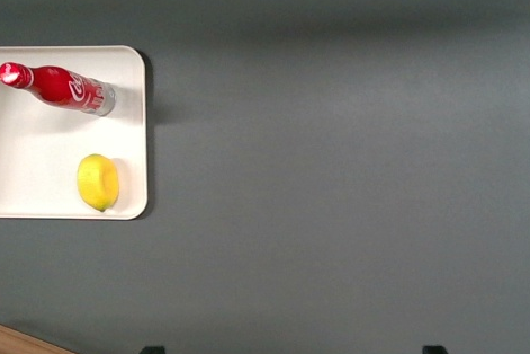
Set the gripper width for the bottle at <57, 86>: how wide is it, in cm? I'd say 4.9 cm.
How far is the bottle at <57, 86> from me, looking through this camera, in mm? About 549 mm from the camera.
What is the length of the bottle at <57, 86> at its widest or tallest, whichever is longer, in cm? 16.6 cm.
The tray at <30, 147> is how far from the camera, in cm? Its depth is about 68.0 cm.
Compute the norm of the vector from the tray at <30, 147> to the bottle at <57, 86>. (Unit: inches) Roughly 7.4 in in a straight line.
